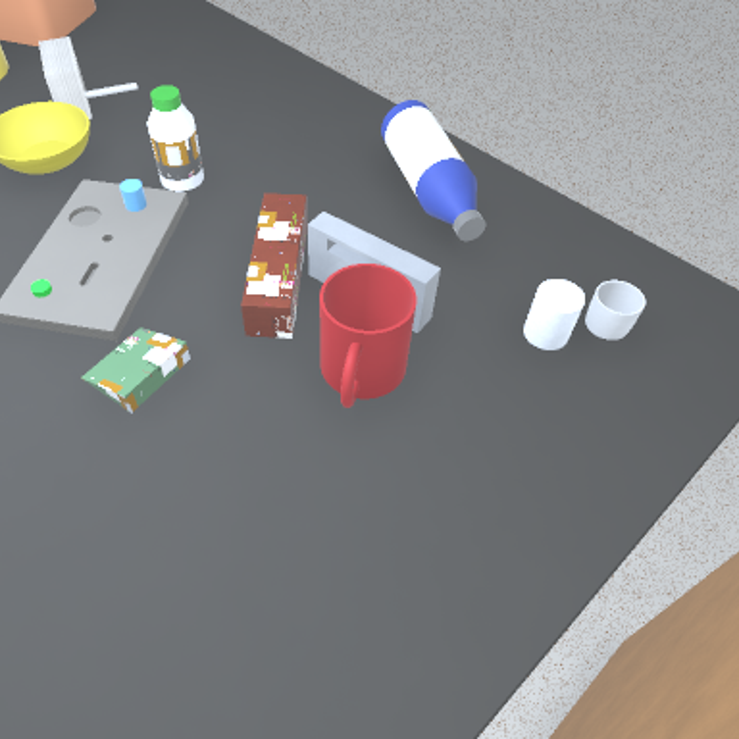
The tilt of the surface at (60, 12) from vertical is 0°.
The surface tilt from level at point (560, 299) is 0°.
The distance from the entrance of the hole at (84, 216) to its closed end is 0.6 cm.
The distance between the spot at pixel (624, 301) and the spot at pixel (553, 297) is 9.4 cm.
